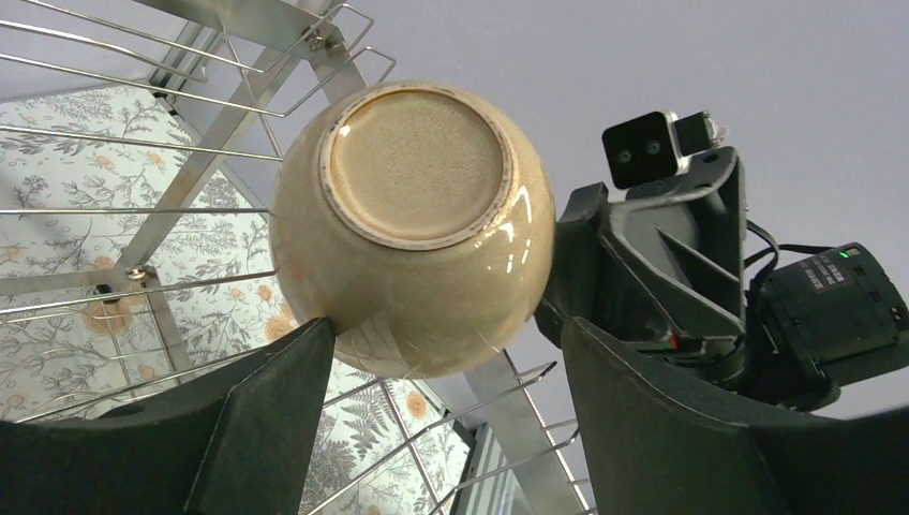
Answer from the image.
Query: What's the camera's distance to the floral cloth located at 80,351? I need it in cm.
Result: About 41.0cm from the camera.
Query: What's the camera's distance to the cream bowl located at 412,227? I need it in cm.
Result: About 13.8cm from the camera.
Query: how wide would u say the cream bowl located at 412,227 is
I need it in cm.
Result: 9.6cm or so.
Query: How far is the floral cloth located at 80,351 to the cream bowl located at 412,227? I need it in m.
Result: 0.433m
